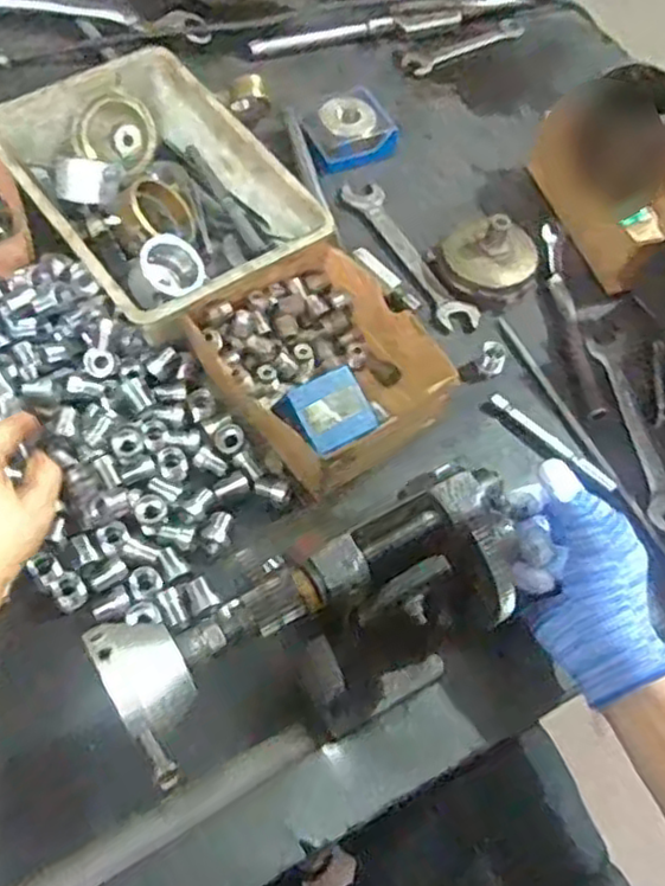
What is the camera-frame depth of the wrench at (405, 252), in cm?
67.5
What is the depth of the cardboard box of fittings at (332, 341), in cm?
58.4
